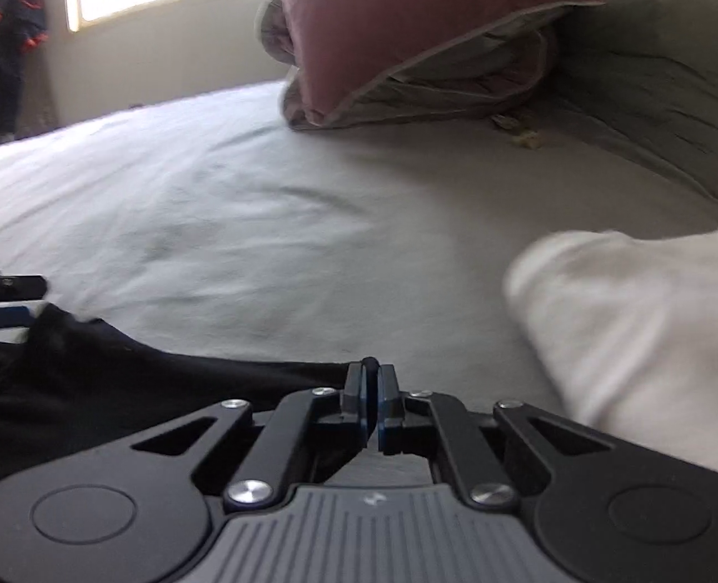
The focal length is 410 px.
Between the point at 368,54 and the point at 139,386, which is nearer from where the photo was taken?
the point at 139,386

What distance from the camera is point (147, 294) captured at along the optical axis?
0.940 feet

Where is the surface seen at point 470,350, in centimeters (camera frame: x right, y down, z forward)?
(6.1, 3.3, 22.0)

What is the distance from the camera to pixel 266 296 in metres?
0.273

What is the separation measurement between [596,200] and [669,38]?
27.7 centimetres

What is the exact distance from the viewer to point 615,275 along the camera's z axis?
0.464ft

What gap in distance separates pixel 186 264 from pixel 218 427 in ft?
0.878

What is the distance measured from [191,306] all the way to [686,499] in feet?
0.926

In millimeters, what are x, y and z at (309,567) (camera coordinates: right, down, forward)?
(-6, 33, 41)

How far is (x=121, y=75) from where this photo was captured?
1.835m

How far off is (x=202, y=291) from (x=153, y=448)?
9.00 inches

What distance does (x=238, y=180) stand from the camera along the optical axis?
0.460m

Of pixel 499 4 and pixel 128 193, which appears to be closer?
pixel 499 4

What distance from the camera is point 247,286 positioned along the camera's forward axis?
284mm

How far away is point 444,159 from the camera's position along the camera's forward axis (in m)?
0.454

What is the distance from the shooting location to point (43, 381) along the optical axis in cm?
17.3

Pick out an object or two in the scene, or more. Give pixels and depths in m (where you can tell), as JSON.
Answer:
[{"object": "dark garment", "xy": [108, 377], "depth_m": 0.176}, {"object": "grey quilted headboard", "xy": [702, 44]}, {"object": "white folded cloth", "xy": [673, 338], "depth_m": 0.108}, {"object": "pale bed sheet", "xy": [269, 215], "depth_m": 0.371}]

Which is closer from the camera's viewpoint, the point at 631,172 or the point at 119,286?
the point at 119,286
